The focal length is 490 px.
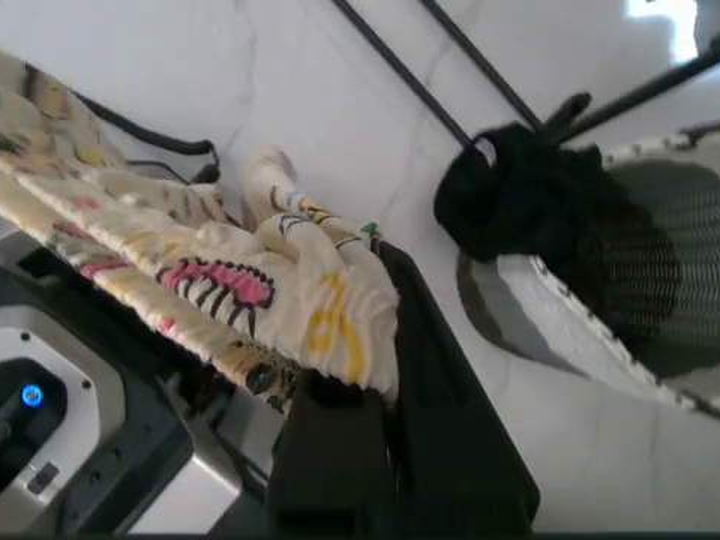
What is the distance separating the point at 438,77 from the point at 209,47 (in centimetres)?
45.2

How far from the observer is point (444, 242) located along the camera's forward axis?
3.210 ft

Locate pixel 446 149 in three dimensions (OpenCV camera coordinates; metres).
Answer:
(0.172, -0.242, 0.986)

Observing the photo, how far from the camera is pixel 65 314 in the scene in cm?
39.6

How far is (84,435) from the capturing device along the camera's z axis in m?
0.38

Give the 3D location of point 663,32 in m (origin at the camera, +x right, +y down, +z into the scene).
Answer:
(0.664, -0.521, 1.093)

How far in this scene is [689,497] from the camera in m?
1.08

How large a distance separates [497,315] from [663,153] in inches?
12.62

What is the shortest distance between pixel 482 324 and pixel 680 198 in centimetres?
37.7

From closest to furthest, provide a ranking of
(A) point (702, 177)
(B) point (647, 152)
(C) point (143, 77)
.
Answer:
1. (B) point (647, 152)
2. (A) point (702, 177)
3. (C) point (143, 77)

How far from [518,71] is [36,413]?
1.03 metres

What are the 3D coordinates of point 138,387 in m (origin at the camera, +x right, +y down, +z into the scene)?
(-0.186, 0.099, 0.396)

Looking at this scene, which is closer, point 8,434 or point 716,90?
point 8,434

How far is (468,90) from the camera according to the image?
100.0 centimetres

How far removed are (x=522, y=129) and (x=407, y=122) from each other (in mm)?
503

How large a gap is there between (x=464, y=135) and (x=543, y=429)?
2.018 ft

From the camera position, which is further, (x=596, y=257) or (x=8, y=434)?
(x=596, y=257)

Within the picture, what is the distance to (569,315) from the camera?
55.5cm

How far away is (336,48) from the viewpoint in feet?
3.09

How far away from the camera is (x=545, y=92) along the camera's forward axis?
1.04 m

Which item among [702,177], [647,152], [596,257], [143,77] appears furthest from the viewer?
[596,257]

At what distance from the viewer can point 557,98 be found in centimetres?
104.3

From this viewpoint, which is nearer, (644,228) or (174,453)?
(174,453)
